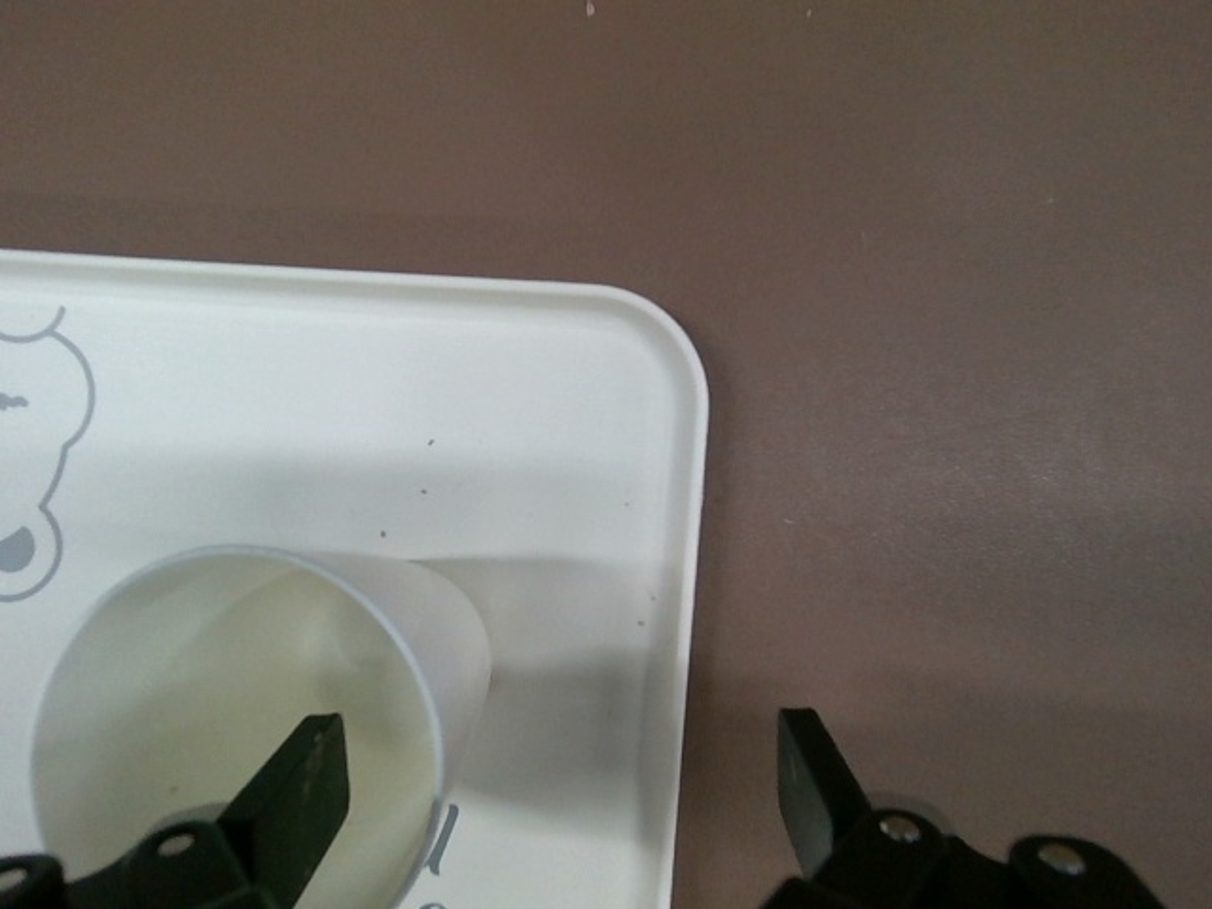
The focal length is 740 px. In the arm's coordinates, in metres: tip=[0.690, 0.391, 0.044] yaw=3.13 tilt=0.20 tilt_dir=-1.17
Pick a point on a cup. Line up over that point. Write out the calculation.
Cup: pixel (199, 661)
Where the gripper would land: (583, 680)
Error right in the image ≈ -0.085 m
Error up in the image ≈ 0.013 m
Image right, in the arm's axes = (cos(yaw), sin(yaw)) = (cos(3.13), sin(3.13)) = (-1.000, 0.012)
Image up, in the arm's axes = (-sin(yaw), cos(yaw)) = (-0.012, -1.000)
Move = error right × image right + error up × image up = -0.085 × (-1.000, 0.012) + 0.013 × (-0.012, -1.000) = (0.085, -0.014) m
New position = tip + move = (0.690, 0.391) + (0.085, -0.014) = (0.775, 0.377) m
Distance to move = √(0.085² + (-0.014)²) = 0.086 m
Lined up before moving (within 0.02 m)? 0.086 ≥ 0.02, so no
